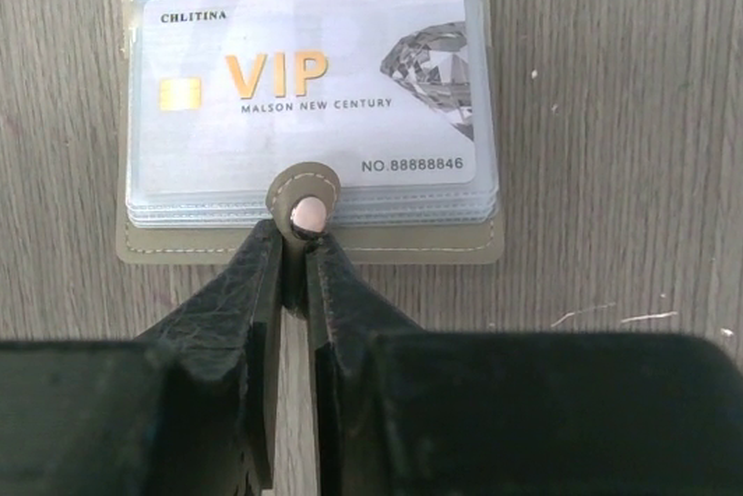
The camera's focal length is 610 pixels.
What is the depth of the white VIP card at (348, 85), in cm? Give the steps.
Real span ~ 8.8 cm
Edges: (131, 94), (469, 81)
Apparent span = sqrt((469 - 131)**2 + (94 - 81)**2) = 338 px
Distance = focal length * real span / apparent span = 610 * 8.8 / 338 = 15.9 cm
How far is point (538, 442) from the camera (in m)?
0.031
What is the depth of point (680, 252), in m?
0.183
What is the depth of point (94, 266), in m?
0.194
